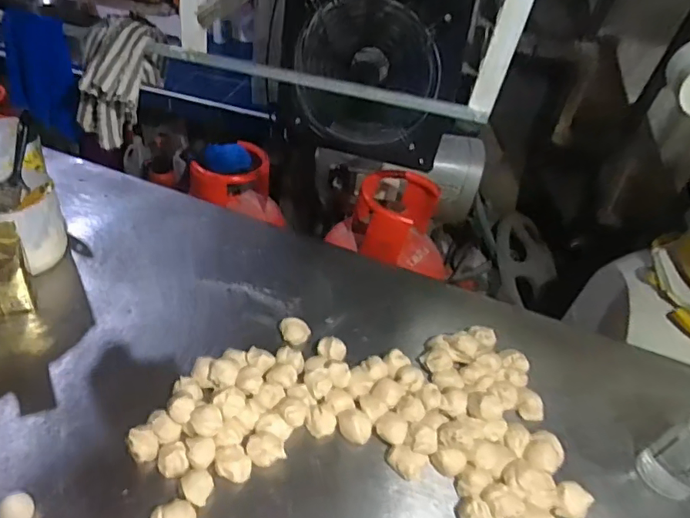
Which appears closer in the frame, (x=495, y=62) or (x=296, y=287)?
(x=495, y=62)

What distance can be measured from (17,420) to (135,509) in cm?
22.7

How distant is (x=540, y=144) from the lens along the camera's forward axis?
177.7 cm

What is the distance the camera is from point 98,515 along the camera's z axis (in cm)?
59.4

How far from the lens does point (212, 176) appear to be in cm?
119.8

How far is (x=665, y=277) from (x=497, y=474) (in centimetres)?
66.4

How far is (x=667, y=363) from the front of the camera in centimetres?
100.9

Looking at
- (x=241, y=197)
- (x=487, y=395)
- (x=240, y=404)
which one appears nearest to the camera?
(x=240, y=404)

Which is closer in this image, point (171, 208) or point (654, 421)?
point (654, 421)

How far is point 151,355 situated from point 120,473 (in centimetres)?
18.4

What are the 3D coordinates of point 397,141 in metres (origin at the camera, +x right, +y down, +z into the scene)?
(0.096, -0.234, 1.070)

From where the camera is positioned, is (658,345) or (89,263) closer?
(89,263)

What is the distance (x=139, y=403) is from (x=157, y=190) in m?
0.535

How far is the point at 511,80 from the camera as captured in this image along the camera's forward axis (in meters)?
1.670

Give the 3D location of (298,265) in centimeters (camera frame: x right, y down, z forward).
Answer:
(-9.5, 1.4, 99.4)

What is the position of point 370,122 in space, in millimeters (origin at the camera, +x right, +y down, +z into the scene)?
(43, -276, 1081)

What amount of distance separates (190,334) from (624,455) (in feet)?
2.148

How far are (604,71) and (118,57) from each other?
1493mm

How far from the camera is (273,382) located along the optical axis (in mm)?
758

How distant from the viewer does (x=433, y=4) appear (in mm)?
909

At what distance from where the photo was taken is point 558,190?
1.821 m

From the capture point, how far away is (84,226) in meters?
0.958

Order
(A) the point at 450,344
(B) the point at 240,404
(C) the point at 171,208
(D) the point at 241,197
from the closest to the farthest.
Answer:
(B) the point at 240,404
(A) the point at 450,344
(C) the point at 171,208
(D) the point at 241,197
